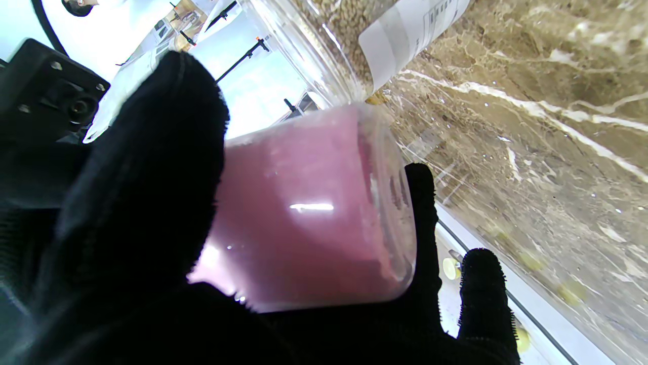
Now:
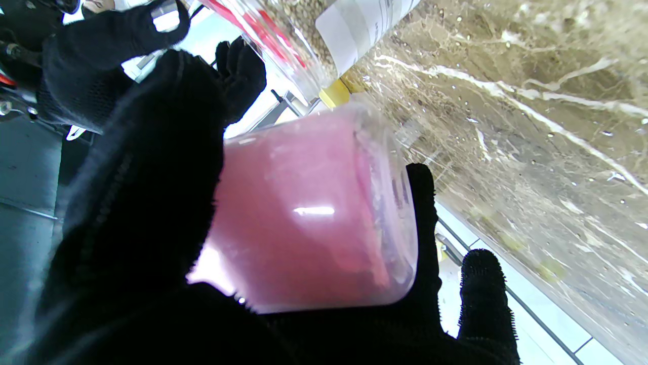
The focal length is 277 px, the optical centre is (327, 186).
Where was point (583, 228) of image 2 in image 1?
[624, 257]
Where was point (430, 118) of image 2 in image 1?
[454, 134]
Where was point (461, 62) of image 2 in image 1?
[498, 79]
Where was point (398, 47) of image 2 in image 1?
[427, 62]
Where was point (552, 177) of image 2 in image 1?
[593, 202]
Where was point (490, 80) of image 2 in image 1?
[531, 100]
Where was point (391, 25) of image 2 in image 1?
[430, 41]
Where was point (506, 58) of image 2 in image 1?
[553, 77]
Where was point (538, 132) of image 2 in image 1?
[582, 155]
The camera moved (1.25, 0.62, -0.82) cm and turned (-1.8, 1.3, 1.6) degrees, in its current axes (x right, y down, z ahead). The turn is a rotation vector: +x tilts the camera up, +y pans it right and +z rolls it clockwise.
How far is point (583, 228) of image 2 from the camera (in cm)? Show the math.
In image 1: (624, 257)
Lens distortion: too large to triangulate
Depth ≈ 19.6 cm
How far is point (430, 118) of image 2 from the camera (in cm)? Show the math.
In image 1: (454, 134)
Lens distortion: small
Corrected for the turn = (454, 134) rotated by (1.8, -1.3, -1.6) degrees = (446, 122)
Disparity in x = 446 − 430 = 16 px
Pixels from centre = 446 − 327 = 119 px
Depth = (focal length × move right − pixels from centre × move ahead) ÷ disparity = (277 × 1.25 − 119 × (-0.82)) ÷ 16 = (346.25 − (-97.58)) ÷ 16 = 443.83 ÷ 16 = 27.7 cm
